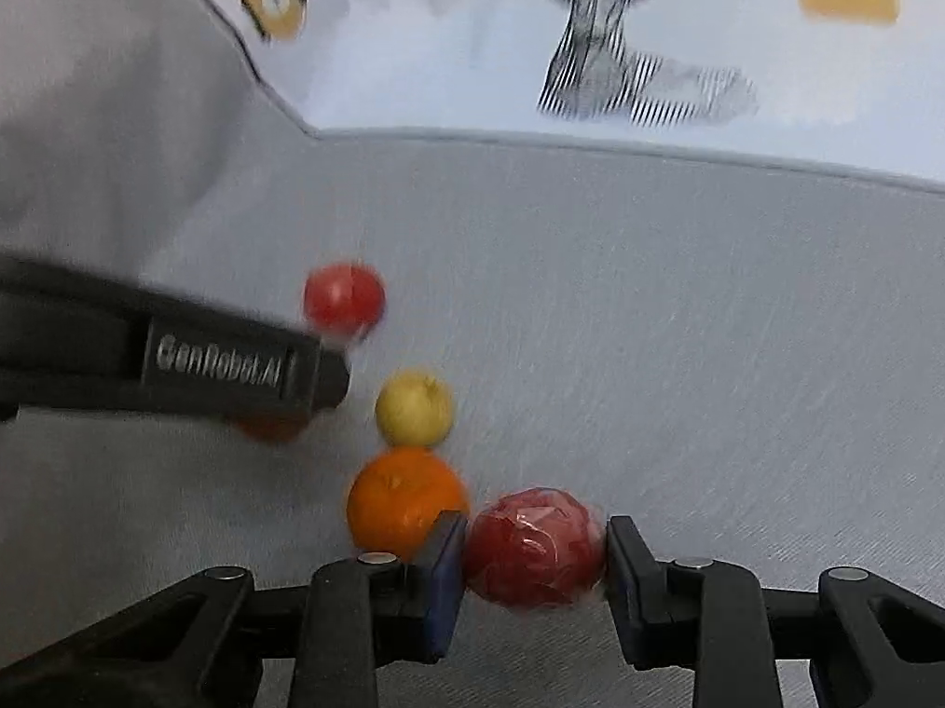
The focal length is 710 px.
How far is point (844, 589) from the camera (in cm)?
8.6
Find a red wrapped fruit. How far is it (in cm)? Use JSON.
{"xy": [535, 559], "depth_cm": 12.9}
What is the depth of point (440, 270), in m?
0.294
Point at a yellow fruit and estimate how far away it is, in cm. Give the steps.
Pixel: (414, 407)
Endpoints: (375, 407), (454, 410)
Apparent size = sqrt((454 - 375)^2 + (410 - 407)^2) = 79 px
Real size: about 2.6 cm
Depth = focal length * real size / apparent size = 710 * 2.6 / 79 = 23.4 cm
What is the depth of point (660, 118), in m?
0.354
